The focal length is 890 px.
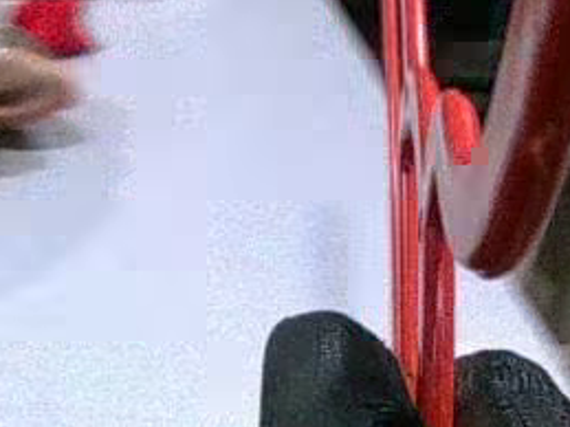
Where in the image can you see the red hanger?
[408, 155]

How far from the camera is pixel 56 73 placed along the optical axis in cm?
39.7

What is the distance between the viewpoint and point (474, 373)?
0.269ft

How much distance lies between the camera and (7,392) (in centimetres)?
27.9

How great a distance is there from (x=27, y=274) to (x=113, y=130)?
12.7cm

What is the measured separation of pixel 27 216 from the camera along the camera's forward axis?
1.207 feet

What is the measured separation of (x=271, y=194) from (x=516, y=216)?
35.7 centimetres

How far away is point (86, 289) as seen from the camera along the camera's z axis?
0.331 metres

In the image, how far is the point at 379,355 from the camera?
80 mm

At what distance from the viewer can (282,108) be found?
0.498m

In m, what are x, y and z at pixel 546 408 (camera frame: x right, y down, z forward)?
(0.023, 0.017, 0.075)

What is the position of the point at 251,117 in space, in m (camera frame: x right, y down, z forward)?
(-0.016, -0.050, 0.483)

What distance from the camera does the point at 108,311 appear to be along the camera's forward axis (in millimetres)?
322

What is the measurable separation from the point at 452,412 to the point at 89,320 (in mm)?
252
